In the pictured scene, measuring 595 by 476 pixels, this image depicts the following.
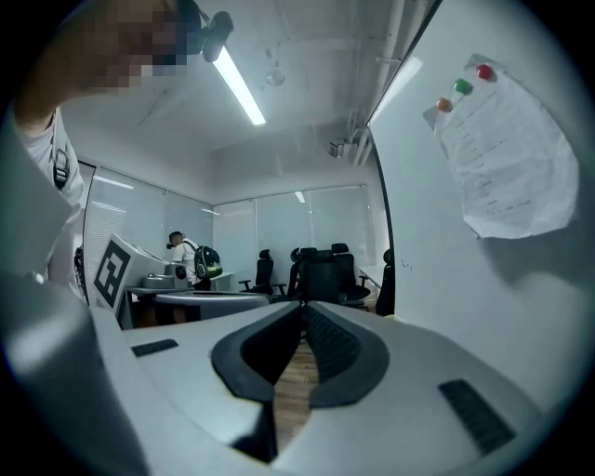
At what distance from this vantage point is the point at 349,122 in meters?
1.939

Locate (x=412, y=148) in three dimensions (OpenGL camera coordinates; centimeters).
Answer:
(27.5, 21.2, -25.8)

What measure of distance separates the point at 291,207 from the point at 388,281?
242.8 cm

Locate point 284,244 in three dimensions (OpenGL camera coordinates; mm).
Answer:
(-299, -205, -2666)

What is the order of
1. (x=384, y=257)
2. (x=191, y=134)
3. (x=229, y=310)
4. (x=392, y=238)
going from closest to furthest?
(x=229, y=310)
(x=392, y=238)
(x=384, y=257)
(x=191, y=134)

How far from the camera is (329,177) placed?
2609mm

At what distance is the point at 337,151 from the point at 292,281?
97.60 inches

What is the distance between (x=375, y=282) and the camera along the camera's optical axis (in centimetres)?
155.1

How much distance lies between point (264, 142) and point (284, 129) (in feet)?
1.805

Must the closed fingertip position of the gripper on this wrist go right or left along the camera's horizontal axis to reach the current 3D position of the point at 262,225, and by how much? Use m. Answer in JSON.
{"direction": "left", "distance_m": 0.758}

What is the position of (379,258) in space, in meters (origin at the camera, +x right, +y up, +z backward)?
(1.456, -0.454, -2.357)

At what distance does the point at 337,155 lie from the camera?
2.564 meters

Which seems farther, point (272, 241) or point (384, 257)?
point (272, 241)

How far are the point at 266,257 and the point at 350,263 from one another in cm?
155.0

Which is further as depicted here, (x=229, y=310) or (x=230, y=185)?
(x=230, y=185)

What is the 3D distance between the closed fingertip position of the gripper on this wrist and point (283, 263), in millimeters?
2592

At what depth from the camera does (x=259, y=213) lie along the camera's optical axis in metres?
2.795

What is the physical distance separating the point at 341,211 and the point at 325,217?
0.316 metres

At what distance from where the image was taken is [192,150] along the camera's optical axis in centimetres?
226.2

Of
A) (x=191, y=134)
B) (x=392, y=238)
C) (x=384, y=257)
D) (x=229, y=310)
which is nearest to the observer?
(x=229, y=310)

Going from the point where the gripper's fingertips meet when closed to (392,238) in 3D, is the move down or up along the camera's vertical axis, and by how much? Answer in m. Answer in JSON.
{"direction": "up", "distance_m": 0.040}

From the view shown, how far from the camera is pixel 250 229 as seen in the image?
280.4cm

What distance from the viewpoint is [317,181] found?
263.9cm

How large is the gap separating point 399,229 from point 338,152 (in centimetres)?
269.5

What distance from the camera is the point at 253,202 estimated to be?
283.5 centimetres

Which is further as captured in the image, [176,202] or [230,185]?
[230,185]

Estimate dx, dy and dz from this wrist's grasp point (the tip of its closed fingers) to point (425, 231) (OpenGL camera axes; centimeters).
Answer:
(29.7, 6.1, -15.6)
